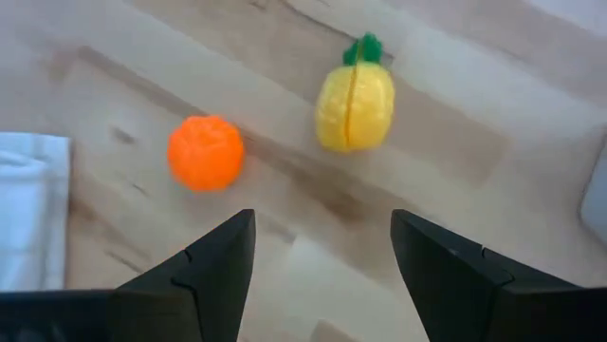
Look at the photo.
Prompt: For alignment with the small yellow toy pineapple seen at x=355, y=105, how should the TCP move sideways and vertically in the tool frame?
(1) right 1.9 centimetres / down 2.8 centimetres (2) right 1.9 centimetres / up 2.8 centimetres
Response: 2

Prompt: In order to align with the orange toy fruit seen at x=205, y=151, should the arm translate left or right?
(1) right (2) left
Response: 2

Prompt: Camera distance of the small yellow toy pineapple seen at x=355, y=105?
(1) 105.7 centimetres (2) 17.5 centimetres (3) 58.1 centimetres (4) 31.9 centimetres
Response: 2

